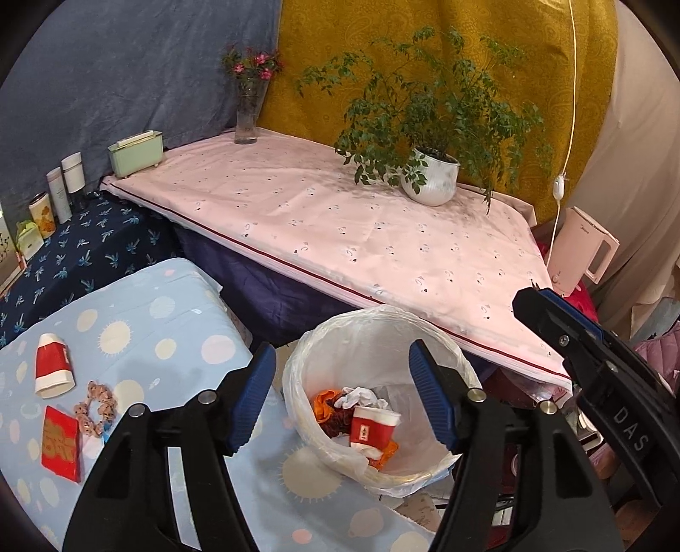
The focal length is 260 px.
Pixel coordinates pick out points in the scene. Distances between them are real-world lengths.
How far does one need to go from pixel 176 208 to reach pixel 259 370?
54.0 centimetres

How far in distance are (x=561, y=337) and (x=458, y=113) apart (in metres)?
0.605

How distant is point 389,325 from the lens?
15.27 inches

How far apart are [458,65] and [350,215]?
40.6 cm

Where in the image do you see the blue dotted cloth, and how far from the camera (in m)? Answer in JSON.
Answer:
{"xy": [170, 340], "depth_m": 0.298}

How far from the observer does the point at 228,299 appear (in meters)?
0.800

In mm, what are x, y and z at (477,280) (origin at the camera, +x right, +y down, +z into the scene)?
(261, 10, 453)

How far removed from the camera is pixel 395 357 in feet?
1.386

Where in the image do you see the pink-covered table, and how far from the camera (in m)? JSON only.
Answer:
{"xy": [340, 229], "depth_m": 0.506}

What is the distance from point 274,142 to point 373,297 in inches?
34.63

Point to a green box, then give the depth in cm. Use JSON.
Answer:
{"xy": [136, 153], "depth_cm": 56.6}

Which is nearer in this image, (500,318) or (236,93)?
(500,318)

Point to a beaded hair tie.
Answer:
(96,408)

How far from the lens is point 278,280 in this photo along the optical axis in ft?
2.232

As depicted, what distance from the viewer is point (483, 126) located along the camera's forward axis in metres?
0.569

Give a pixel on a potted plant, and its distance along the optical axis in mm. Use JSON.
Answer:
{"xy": [432, 176], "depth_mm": 601}

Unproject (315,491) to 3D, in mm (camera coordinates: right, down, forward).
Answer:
(-26, 221, 198)

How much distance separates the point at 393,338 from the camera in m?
0.400

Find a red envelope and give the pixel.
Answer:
[62,444]

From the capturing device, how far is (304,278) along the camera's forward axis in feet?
1.364

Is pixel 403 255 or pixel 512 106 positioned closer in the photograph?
pixel 403 255

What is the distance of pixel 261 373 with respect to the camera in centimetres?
9.8

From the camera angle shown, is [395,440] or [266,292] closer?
[395,440]
